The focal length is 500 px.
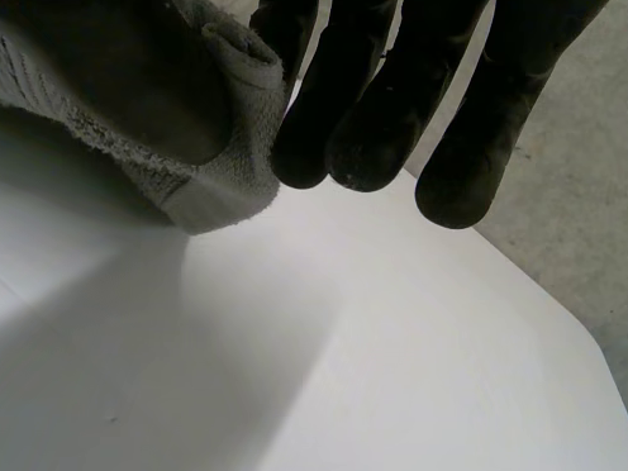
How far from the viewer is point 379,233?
0.418 m

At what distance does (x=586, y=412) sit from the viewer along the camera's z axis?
0.440 meters

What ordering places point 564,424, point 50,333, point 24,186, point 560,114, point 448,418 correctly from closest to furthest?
point 50,333, point 24,186, point 448,418, point 564,424, point 560,114

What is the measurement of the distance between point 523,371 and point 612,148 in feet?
1.048

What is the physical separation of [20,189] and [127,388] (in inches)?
3.72

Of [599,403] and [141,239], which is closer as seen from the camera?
[141,239]

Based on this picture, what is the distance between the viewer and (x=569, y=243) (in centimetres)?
62.3

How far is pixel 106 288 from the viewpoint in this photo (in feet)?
0.622

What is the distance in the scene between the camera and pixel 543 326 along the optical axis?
53.3 centimetres

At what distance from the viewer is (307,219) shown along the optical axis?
13.81 inches

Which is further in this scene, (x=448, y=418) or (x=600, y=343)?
(x=600, y=343)

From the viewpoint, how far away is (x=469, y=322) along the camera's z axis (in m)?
0.405

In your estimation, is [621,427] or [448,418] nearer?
[448,418]

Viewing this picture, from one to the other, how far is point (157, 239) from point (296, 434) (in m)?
0.106

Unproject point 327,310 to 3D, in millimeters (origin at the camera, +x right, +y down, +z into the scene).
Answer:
(7, 42, 280)

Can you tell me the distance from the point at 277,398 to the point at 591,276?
1.814 feet

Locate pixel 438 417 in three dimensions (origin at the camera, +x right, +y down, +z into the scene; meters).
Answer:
(0.068, 0.100, 0.276)

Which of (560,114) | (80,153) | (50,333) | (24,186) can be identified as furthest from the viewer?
(560,114)

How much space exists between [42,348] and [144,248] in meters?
0.072

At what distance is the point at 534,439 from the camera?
33.5 centimetres

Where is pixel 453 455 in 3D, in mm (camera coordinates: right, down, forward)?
(72, 114, 261)

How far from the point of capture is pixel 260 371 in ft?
0.694

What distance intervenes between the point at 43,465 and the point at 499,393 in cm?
30.0
